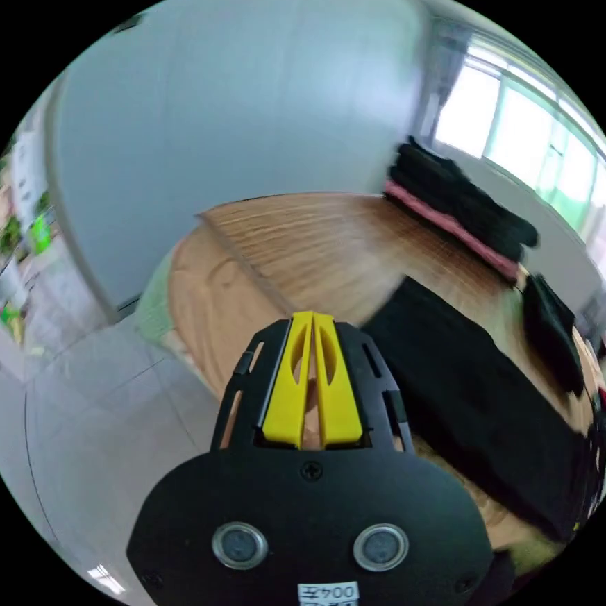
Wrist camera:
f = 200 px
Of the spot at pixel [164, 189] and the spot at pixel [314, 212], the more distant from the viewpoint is the spot at pixel [164, 189].
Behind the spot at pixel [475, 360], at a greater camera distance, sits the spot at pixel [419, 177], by 50.0 cm.
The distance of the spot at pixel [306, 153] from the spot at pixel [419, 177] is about 120.5 cm.
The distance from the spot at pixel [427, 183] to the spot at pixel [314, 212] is 71.0 cm.
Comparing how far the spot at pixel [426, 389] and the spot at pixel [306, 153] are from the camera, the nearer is the spot at pixel [426, 389].
